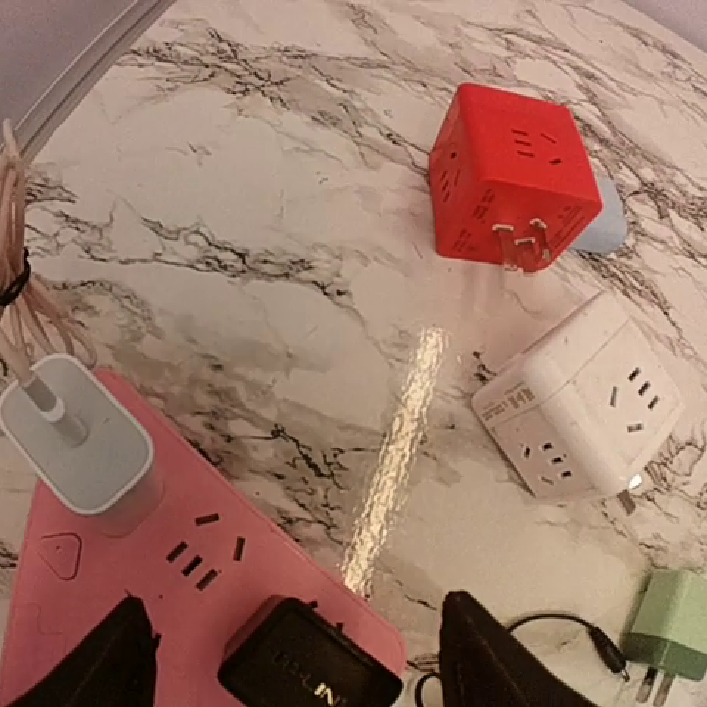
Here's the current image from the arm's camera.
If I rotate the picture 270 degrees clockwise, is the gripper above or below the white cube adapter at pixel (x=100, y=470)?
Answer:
Above
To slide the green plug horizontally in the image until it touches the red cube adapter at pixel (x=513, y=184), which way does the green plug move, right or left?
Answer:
Left
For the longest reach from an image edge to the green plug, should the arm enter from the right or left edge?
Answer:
Left
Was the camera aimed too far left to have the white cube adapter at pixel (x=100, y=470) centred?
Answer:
No
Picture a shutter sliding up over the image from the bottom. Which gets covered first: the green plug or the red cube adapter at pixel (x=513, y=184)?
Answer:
The green plug
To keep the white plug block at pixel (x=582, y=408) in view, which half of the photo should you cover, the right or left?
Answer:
Left
